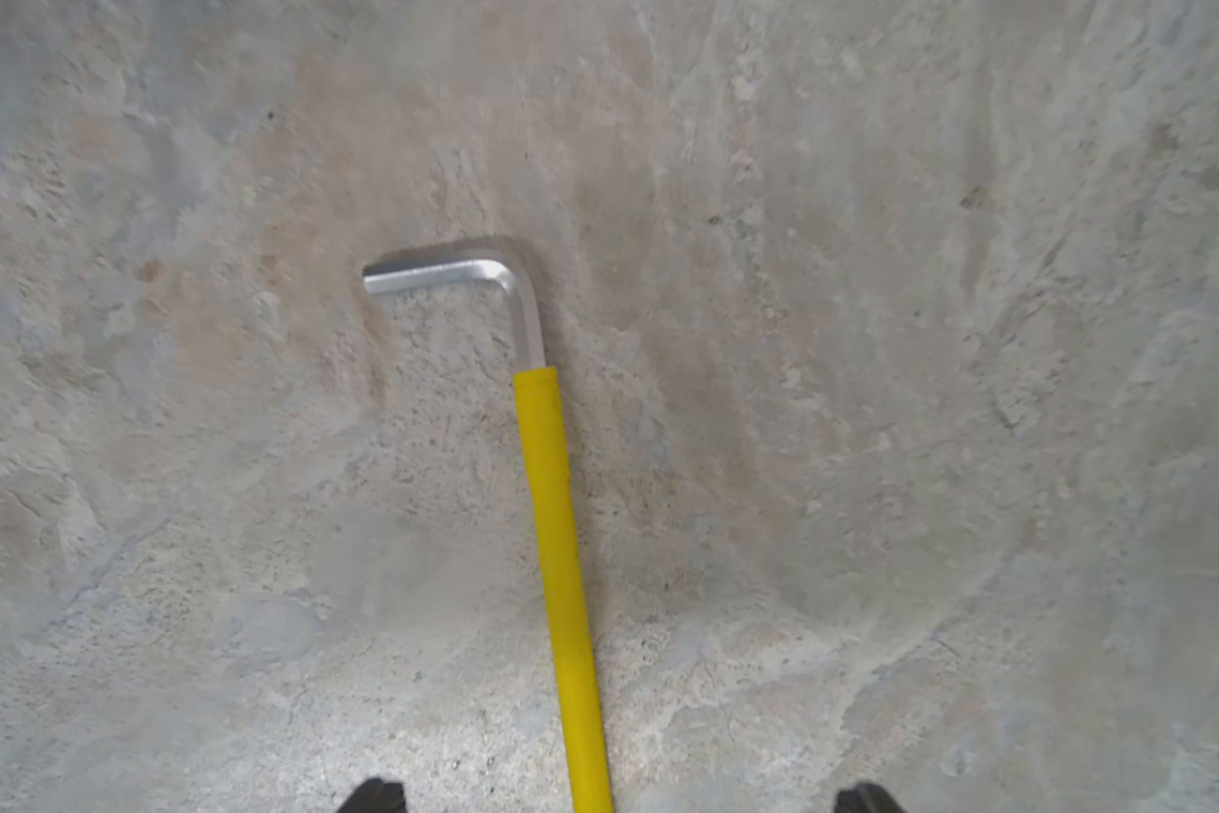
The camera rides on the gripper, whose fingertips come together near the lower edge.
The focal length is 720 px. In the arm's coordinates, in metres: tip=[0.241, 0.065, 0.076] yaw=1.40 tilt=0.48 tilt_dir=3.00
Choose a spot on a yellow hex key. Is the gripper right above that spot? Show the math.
Yellow hex key: pixel (563, 556)
Spot straight below the gripper: (629, 640)
Error right in the image ≈ -0.014 m
Error up in the image ≈ 0.018 m
Image right, in the arm's axes = (cos(yaw), sin(yaw)) = (cos(1.40), sin(1.40)) = (0.170, 0.985)
Image up, in the arm's axes = (-sin(yaw), cos(yaw)) = (-0.985, 0.170)
Move = error right × image right + error up × image up = -0.014 × (0.170, 0.985) + 0.018 × (-0.985, 0.170) = (-0.020, -0.011) m
Goal = tip + move = (0.241, 0.065) + (-0.020, -0.011) = (0.221, 0.054) m
Length of the move = √((-0.020)² + (-0.011)²) = 0.023 m
Lined up (within 0.02 m)? 0.023 ≥ 0.02, so no
